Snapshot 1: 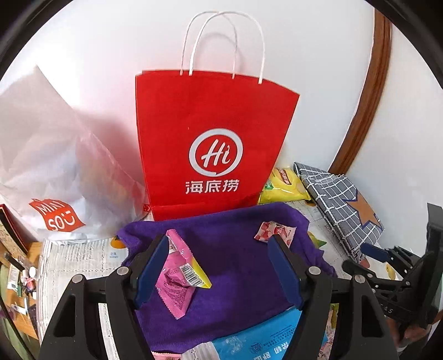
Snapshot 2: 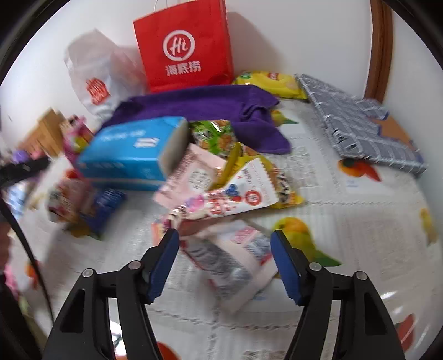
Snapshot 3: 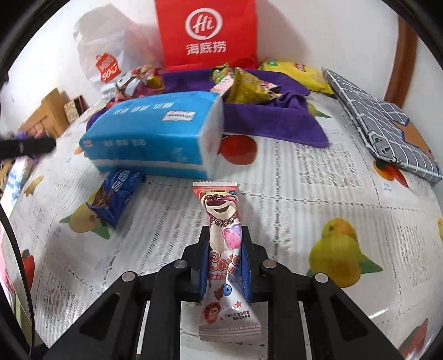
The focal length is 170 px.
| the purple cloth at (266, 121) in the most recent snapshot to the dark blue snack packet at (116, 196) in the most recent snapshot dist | 17.9 centimeters |
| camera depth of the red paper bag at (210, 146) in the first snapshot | 24.2 centimeters |
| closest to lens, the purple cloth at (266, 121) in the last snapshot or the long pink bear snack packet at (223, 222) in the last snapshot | the long pink bear snack packet |
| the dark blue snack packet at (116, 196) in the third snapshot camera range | 13.7 centimeters |
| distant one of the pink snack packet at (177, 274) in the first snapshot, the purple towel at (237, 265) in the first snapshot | the purple towel |
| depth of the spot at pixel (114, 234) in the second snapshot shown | 16.2 centimeters |
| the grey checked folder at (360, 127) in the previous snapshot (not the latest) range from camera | 22.7 centimeters |
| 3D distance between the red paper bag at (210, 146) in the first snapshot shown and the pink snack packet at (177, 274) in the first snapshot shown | 18.2 centimeters |
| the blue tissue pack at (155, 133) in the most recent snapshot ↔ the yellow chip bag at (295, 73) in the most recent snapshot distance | 36.1 centimeters |
